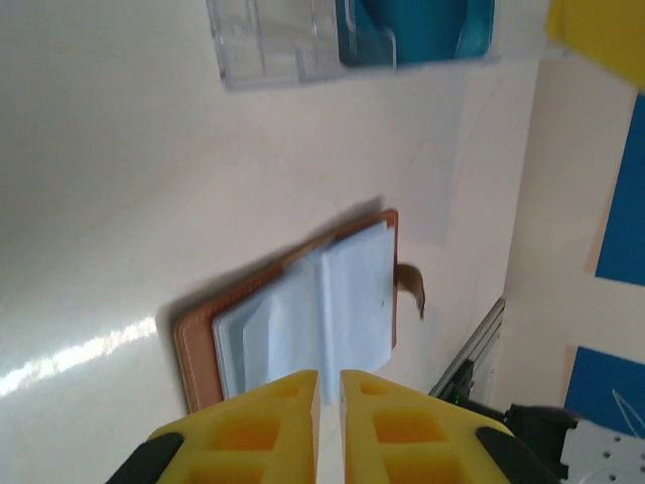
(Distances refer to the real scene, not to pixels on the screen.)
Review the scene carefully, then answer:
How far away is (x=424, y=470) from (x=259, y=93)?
0.460 feet

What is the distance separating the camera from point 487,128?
418 mm

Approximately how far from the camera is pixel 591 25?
95 millimetres

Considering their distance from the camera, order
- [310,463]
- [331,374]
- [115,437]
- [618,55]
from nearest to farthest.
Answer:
1. [310,463]
2. [618,55]
3. [115,437]
4. [331,374]

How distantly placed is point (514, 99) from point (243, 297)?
0.468 meters

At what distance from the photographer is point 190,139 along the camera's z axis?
0.135 m

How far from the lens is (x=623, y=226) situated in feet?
1.949

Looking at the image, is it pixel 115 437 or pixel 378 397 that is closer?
pixel 378 397

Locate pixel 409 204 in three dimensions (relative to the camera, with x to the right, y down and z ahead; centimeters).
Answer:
(6.4, -2.7, 29.3)

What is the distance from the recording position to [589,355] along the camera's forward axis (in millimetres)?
661

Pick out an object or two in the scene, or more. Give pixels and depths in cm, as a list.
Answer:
- card holder (302,314): 19.8 cm

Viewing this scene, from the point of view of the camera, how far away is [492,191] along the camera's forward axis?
1.591ft

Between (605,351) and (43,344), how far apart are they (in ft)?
2.556

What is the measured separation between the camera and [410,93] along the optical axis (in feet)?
0.853

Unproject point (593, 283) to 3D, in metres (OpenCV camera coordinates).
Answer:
(0.436, 0.069, 0.634)

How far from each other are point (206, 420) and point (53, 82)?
0.092 meters

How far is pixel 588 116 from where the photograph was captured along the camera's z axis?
58.7 centimetres

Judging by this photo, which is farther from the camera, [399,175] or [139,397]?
[399,175]
